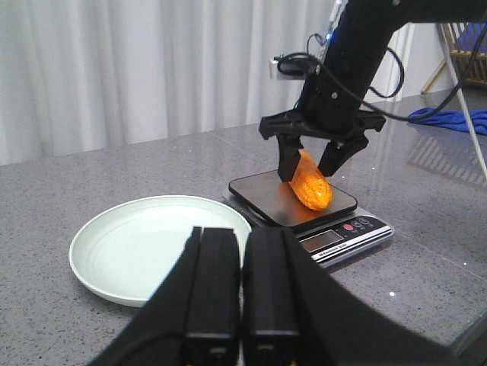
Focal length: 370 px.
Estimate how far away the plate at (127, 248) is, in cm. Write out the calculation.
Actual size ≈ 19.5 cm
Edges: (78, 278), (235, 210)
Apparent size = sqrt((235 - 78)^2 + (278 - 210)^2) = 171 px
Distance from the camera = focal length * actual size / apparent size = 370 * 19.5 / 171 = 42.2 cm
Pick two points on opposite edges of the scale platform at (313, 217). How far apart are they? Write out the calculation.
Actual size ≈ 20.1 cm
Edges: (245, 176), (368, 250)
Apparent size = sqrt((368 - 245)^2 + (250 - 176)^2) = 144 px
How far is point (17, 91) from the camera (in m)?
0.647
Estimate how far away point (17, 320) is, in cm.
34.1
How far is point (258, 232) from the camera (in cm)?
11.4
